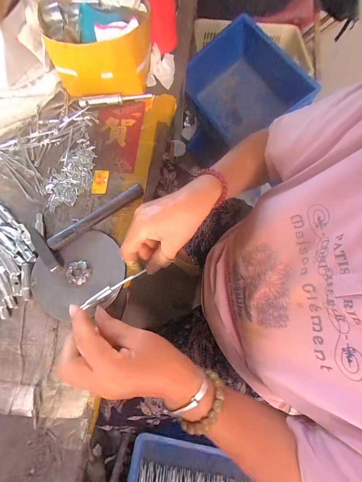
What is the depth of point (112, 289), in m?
0.274
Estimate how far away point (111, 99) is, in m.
0.380
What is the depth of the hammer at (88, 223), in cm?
31.1
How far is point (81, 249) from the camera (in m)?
0.277
